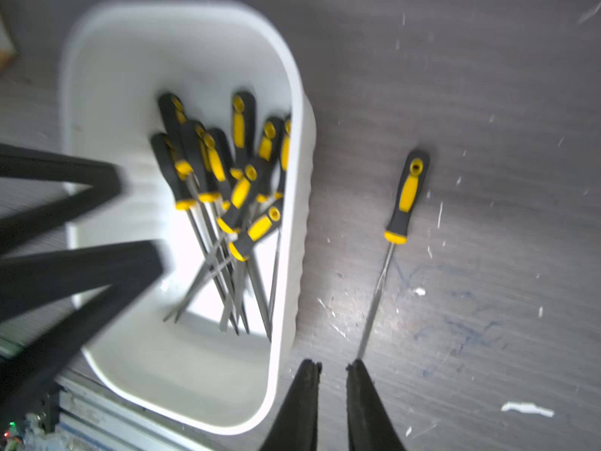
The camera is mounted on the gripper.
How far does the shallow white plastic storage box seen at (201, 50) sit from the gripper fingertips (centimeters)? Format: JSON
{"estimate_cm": 18.6}
